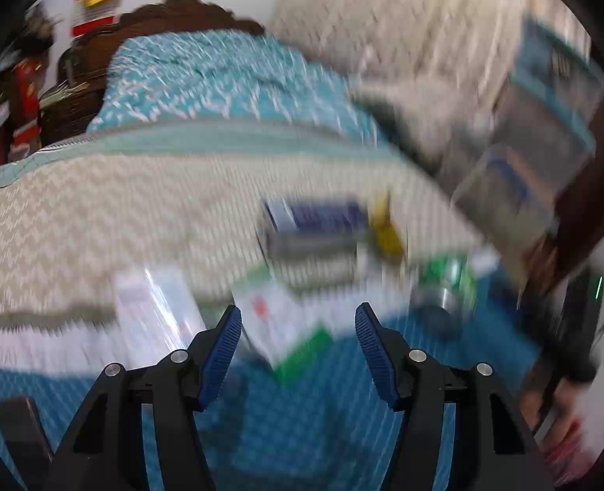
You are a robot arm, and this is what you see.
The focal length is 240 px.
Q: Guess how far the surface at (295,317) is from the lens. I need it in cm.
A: About 21.8 cm.
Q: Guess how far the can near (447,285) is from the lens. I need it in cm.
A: About 22.8 cm.
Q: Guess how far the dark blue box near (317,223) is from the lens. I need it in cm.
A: About 24.3 cm.
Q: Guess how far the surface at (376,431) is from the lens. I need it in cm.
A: About 15.9 cm.
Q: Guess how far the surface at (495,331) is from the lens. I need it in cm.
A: About 28.4 cm.
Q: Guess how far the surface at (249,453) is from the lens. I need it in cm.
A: About 12.6 cm.
